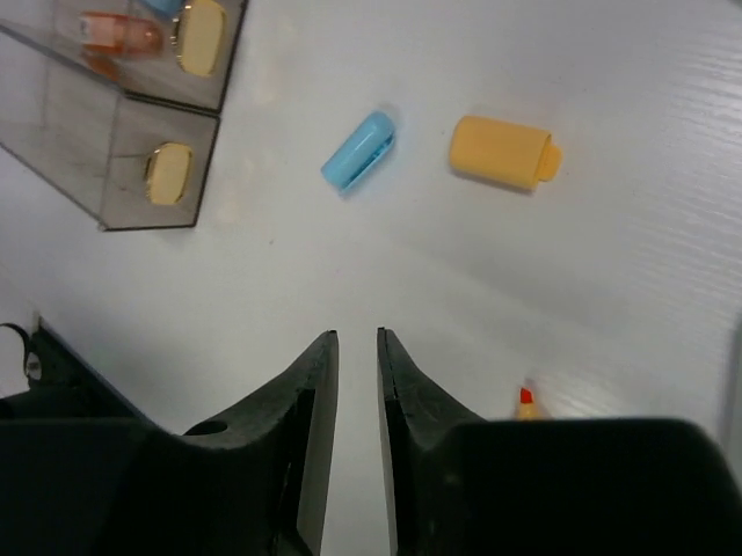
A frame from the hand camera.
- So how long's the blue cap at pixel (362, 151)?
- Approx. 0.042 meters
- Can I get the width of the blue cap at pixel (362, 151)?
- Approx. 0.018 meters
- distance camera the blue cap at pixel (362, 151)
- Approx. 0.222 meters
